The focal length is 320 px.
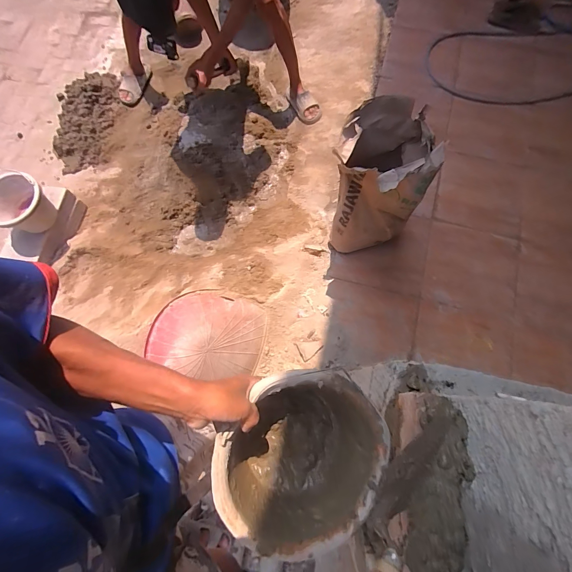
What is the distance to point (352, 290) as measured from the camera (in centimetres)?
137.6

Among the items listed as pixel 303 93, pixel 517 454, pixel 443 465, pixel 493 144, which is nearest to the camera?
pixel 517 454

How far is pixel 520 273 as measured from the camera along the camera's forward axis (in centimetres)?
134.2

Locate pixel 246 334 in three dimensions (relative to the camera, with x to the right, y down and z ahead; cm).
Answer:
(-14.5, 17.8, 118.9)

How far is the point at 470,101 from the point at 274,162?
1000 mm

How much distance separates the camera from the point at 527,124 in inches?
59.31

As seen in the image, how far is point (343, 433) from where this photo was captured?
0.58 metres

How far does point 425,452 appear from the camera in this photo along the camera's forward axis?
380 mm

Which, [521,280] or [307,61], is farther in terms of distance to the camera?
[307,61]

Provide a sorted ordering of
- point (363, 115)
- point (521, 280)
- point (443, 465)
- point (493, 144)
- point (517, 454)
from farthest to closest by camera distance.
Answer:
point (493, 144) > point (521, 280) > point (363, 115) > point (443, 465) > point (517, 454)

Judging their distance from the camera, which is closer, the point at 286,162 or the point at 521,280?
the point at 521,280

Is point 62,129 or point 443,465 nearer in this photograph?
point 443,465

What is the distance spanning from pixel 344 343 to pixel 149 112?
1.64 m

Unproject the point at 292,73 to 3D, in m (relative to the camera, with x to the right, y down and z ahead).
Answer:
(0.031, -1.060, 1.615)

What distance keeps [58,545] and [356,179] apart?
1.12 meters

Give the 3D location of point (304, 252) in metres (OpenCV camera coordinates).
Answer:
(0.084, -0.149, 1.433)

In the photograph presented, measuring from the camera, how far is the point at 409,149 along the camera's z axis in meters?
1.10

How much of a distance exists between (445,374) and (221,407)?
41.2 centimetres

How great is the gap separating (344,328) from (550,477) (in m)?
1.04

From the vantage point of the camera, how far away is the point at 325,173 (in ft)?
5.19

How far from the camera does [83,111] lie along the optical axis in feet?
5.64

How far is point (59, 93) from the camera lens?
5.789 ft

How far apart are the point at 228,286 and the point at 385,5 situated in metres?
1.82
